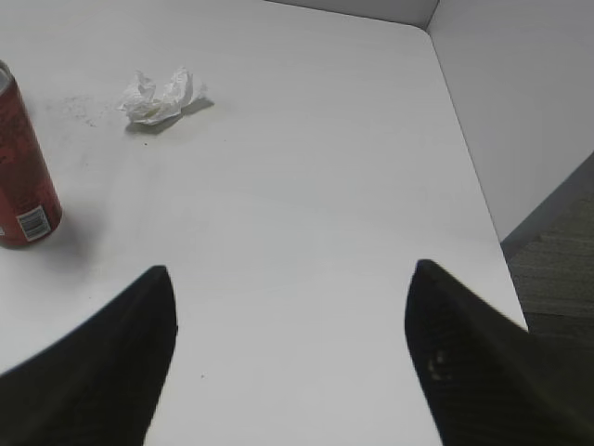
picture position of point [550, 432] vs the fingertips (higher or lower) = lower
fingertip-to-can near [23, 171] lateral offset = left 178 mm
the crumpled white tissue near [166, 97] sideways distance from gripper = left 121 mm
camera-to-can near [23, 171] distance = 309 mm
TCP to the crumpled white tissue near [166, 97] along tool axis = 366 mm
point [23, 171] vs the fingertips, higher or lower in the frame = higher
